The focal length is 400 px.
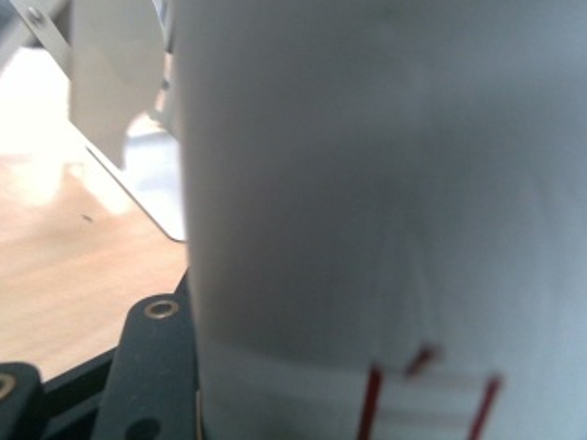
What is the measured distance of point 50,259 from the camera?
0.805 ft

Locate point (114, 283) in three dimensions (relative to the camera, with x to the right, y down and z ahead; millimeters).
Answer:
(-114, 40, 252)

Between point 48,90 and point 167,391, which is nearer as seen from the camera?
point 167,391

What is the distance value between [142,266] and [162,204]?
6.7 cm

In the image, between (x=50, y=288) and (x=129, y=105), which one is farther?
(x=129, y=105)

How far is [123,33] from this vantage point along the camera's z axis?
233 millimetres

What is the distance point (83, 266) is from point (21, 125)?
159 millimetres

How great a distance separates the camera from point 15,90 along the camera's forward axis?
0.355m

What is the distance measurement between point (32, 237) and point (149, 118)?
0.180 meters

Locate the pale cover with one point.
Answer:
[422,200]

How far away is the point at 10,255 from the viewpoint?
0.777 ft

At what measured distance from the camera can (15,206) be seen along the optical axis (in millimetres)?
264

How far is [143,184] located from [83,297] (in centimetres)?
12.0

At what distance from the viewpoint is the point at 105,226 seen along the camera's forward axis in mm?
282

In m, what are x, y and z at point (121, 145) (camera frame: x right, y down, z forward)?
(-0.129, -0.056, 0.297)

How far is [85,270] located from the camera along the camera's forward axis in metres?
0.250

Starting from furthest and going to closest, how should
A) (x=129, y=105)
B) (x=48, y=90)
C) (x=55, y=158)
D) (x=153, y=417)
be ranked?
(x=48, y=90) → (x=55, y=158) → (x=129, y=105) → (x=153, y=417)

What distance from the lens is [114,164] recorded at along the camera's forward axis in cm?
30.9
